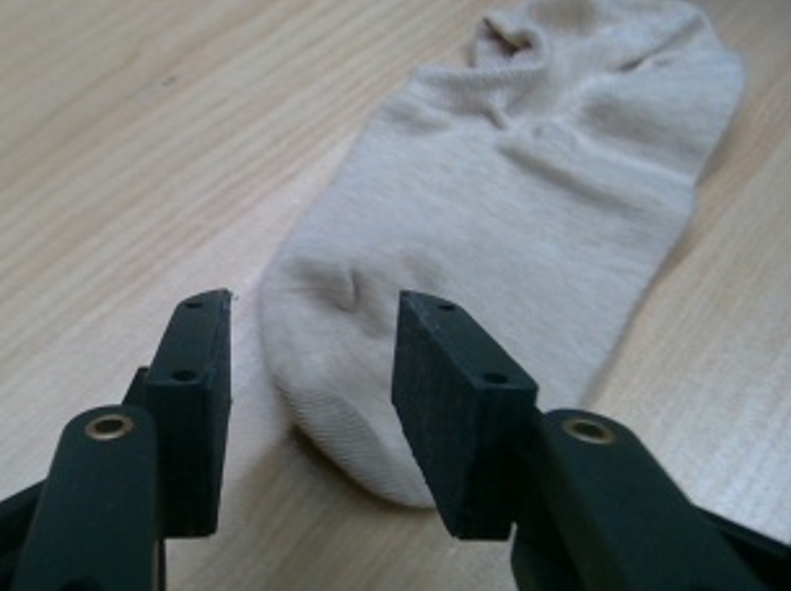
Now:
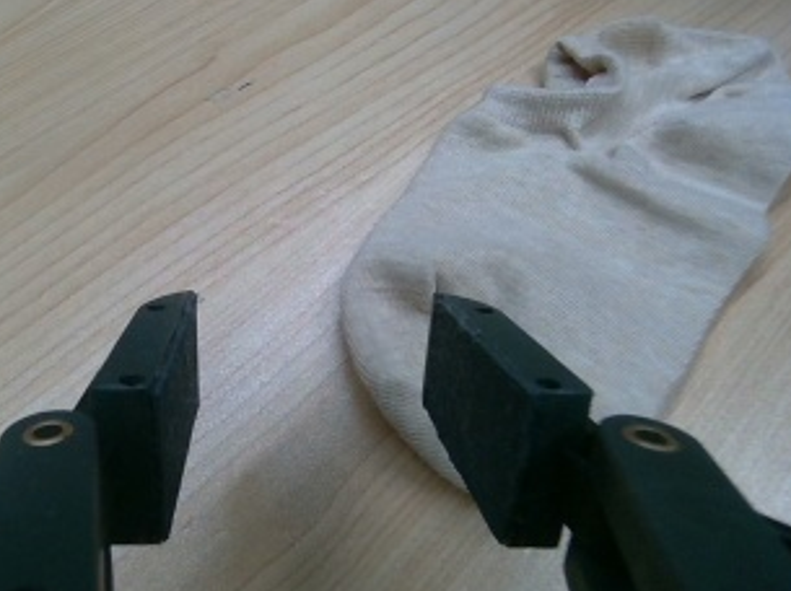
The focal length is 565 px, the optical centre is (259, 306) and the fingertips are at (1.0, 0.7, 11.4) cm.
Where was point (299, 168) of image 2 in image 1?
[223, 165]
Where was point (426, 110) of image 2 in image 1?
[354, 96]
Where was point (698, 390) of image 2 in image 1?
[624, 375]
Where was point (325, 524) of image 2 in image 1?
[246, 536]
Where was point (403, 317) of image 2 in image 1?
[323, 317]
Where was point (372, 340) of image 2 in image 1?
[288, 345]
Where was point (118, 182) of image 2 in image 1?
[38, 191]
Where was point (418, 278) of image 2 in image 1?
[335, 276]
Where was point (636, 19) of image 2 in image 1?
out of view
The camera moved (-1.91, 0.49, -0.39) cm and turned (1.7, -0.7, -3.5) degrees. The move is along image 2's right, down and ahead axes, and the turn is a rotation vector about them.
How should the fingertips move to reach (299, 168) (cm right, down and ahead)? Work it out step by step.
In image 1: (223, 165)
Lens distortion: small
Corrected for the turn = (223, 165) rotated by (-1.7, 0.7, 3.5) degrees = (238, 181)
Parallax in x = 238 - 299 = -61 px
Pixels from centre = 238 - 259 = -21 px
Depth = (focal length · move right - pixels from centre · move ahead) / parallax = (565 · (-1.91) - (-21) · (-0.39)) / (-61) = (-1079.15 - 8.19) / (-61) = -1087.34 / (-61) = 17.8 cm
Right of the camera = (x - centre x) · depth / focal length = (299 - 259) · 17.8 / 565 = 1.3 cm
Down from the camera = (y - centre y) · depth / focal length = (168 - 306) · 17.8 / 565 = -4.3 cm
Offset = (right, down, depth) - fingertips = (1.3, -4.3, 17.8) - (1.0, 0.7, 11.4) = (0.3, -5.0, 6.4) cm
Would closing now pinch that exact spot? no
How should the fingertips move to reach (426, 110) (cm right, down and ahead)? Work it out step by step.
In image 1: (354, 96)
Lens distortion: small
Corrected for the turn = (354, 96) rotated by (-1.7, 0.7, 3.5) degrees = (372, 121)
Parallax in x = 372 - 426 = -54 px
Pixels from centre = 372 - 259 = 113 px
Depth = (focal length · move right - pixels from centre · move ahead) / parallax = (565 · (-1.91) - 113 · (-0.39)) / (-54) = (-1079.15 - (-44.07)) / (-54) = -1035.08 / (-54) = 19.2 cm
Right of the camera = (x - centre x) · depth / focal length = (426 - 259) · 19.2 / 565 = 5.7 cm
Down from the camera = (y - centre y) · depth / focal length = (110 - 306) · 19.2 / 565 = -6.7 cm
Offset = (right, down, depth) - fingertips = (5.7, -6.7, 19.2) - (1.0, 0.7, 11.4) = (4.7, -7.4, 7.8) cm
Would closing now pinch that exact spot? no
